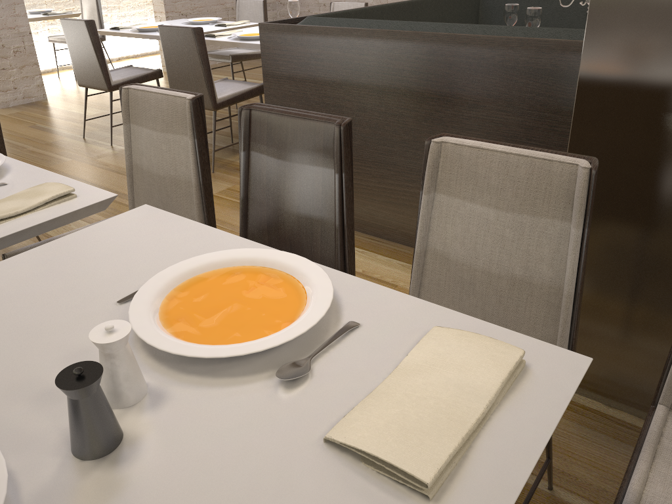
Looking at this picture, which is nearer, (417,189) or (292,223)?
(292,223)

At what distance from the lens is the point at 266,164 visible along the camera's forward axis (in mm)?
1616

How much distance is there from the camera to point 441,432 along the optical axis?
668 millimetres

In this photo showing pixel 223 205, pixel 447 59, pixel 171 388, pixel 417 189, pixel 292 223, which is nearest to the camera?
pixel 171 388

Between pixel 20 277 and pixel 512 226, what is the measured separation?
968 millimetres

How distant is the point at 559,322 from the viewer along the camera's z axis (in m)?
1.23

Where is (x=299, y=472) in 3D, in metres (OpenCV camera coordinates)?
(-0.04, 0.27, 0.65)

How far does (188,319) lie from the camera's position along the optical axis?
894 mm

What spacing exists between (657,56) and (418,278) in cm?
77

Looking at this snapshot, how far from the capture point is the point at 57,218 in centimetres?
132

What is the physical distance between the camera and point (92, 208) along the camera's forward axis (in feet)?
4.57

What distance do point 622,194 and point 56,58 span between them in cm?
710

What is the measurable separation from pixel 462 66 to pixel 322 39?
2.30ft

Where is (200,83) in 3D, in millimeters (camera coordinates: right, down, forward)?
(-845, -902, 3627)

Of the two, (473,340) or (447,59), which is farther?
(447,59)

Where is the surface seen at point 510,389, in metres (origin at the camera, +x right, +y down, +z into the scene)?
(0.23, 0.21, 0.76)

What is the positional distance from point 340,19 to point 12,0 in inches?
170

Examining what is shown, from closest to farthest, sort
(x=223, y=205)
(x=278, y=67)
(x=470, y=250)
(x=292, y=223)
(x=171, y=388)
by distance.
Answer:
(x=171, y=388), (x=470, y=250), (x=292, y=223), (x=278, y=67), (x=223, y=205)

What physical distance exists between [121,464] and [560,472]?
4.26 feet

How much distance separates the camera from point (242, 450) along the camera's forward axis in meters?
0.68

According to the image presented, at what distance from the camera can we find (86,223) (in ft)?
10.3

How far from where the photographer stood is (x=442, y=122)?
95.8 inches

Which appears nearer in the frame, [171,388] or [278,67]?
[171,388]
